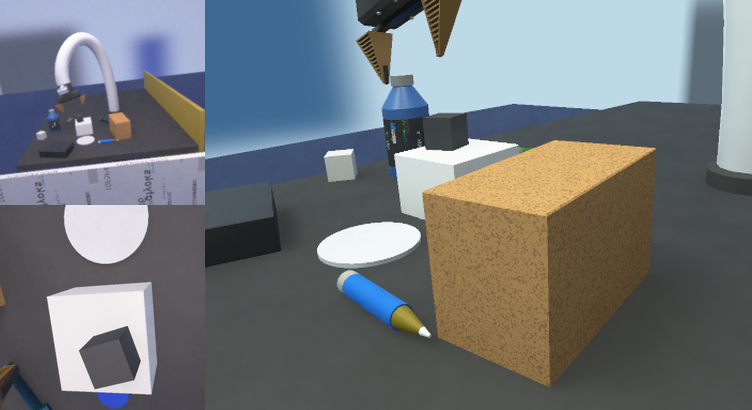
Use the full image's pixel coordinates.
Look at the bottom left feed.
Is the block seen at <111, 358> nearer than 9 cm to the camera or not? (Y/N) Answer: N.
What's the distance to point <12, 357> from the camera position? No need to be exact. Answer in a sentence. Answer: Point <12, 357> is at a depth of 32 cm.
For this image, is the bolt seen at <28, 394> less than 50 cm away from the camera? (Y/N) Answer: Y.
How much distance separates the camera from the box seen at <100, 318>? No need to be exact. Answer in a sentence. Answer: In camera coordinates, the box seen at <100, 318> has a depth of 20 cm.
